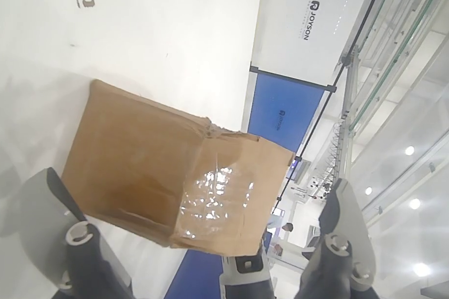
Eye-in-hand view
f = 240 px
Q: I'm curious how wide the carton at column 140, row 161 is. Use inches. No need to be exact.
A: 3 inches
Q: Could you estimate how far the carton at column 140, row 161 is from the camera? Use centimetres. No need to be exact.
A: 13 centimetres
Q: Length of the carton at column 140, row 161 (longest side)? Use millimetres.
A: 127 millimetres
